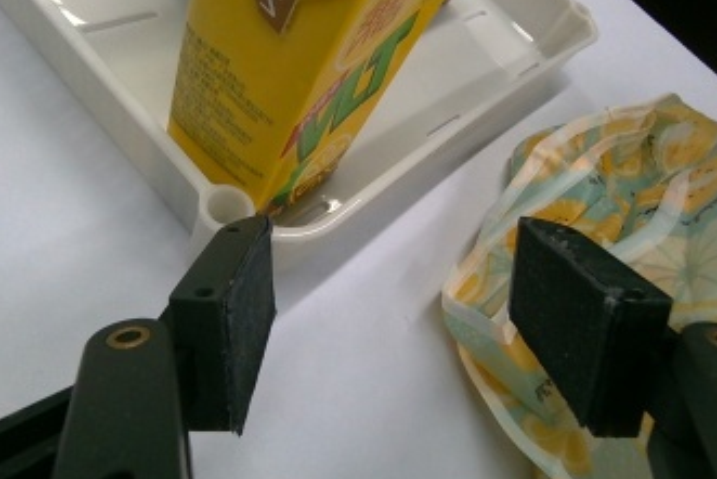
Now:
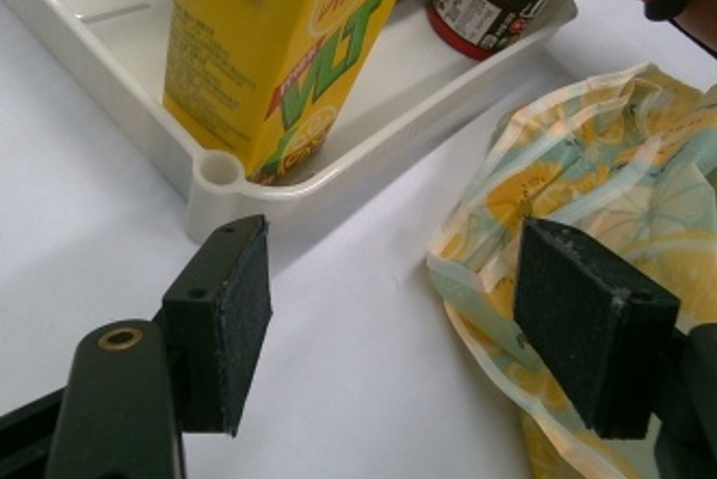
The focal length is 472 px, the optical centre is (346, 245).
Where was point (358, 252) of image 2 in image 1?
[368, 288]
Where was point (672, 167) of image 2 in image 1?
[710, 220]
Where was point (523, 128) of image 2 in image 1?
[544, 161]
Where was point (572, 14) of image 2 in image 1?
[593, 37]
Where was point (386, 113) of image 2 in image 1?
[400, 137]
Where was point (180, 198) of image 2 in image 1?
[183, 228]
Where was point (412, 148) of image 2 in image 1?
[426, 175]
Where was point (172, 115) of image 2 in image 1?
[177, 144]
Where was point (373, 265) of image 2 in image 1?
[384, 303]
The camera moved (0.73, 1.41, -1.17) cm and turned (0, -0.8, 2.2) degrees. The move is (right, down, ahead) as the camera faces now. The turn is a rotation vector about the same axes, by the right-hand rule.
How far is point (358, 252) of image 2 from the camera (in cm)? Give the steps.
Same point in image 1: (368, 288)
Lens distortion: small
With the camera's turn undone = (368, 288) rotated by (0, 0.8, -2.2) degrees = (376, 287)
Shift in y = 287 − 252 = 35 px
Pixels from centre = 287 − 245 = 42 px
Depth = (focal length × move down − pixels from centre × move ahead) / shift = (472 × 1.41 − 42 × (-1.17)) / 35 = (665.52 − (-49.14)) / 35 = 714.66 / 35 = 20.4 cm
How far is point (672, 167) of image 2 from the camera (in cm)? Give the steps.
Same point in image 1: (710, 220)
Lens distortion: small
With the camera's turn undone = (710, 220) rotated by (0, 0.8, -2.2) degrees = (719, 205)
Shift in x = 719 − 672 = 47 px
Pixels from centre = 719 − 346 = 373 px
Depth = (focal length × move right − pixels from centre × move ahead) / shift = (472 × 0.73 − 373 × (-1.17)) / 47 = (344.56 − (-436.41)) / 47 = 780.97 / 47 = 16.6 cm
